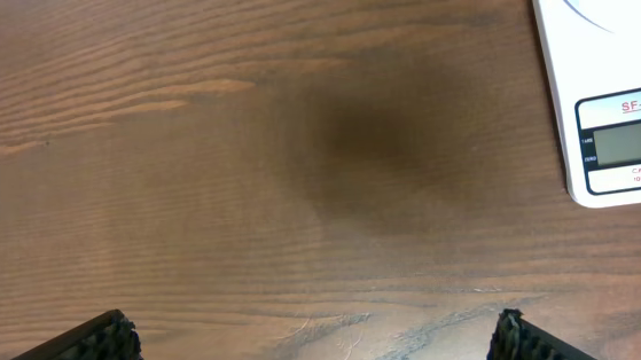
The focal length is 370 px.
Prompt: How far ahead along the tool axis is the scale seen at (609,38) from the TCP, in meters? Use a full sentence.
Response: To be level with the scale seen at (609,38), the gripper must still advance 0.156 m.

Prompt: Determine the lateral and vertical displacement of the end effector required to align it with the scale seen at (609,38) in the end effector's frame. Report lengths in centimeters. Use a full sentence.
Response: The sideways and vertical offset from the gripper's axis to the scale seen at (609,38) is 16.5 cm to the right and 6.6 cm up.

